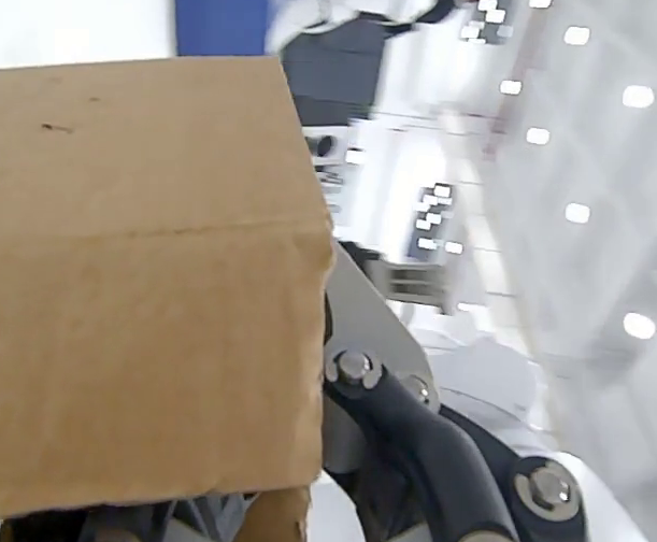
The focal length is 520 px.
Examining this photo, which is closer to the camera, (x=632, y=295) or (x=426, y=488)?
(x=426, y=488)

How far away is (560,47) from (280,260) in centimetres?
912.6

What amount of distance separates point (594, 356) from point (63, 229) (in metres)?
7.46

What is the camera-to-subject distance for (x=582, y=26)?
726.9cm

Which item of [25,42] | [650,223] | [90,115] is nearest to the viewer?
[90,115]

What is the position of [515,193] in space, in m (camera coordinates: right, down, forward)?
(3.074, -1.287, 8.590)

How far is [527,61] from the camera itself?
853.1 cm

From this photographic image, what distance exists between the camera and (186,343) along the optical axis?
2.50 inches

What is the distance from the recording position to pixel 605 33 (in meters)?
6.76

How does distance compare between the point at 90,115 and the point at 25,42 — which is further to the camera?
the point at 25,42

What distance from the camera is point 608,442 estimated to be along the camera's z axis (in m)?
6.19

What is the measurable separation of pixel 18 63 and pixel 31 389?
39.2 centimetres

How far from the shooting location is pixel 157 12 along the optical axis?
0.62m

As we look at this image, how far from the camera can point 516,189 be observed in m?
8.56

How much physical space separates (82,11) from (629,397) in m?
6.93

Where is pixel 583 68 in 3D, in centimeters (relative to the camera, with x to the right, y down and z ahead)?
(361.4, -286.6, 723.6)

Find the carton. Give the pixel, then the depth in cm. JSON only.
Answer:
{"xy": [55, 297], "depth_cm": 6.4}

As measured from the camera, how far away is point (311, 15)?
244.4 centimetres
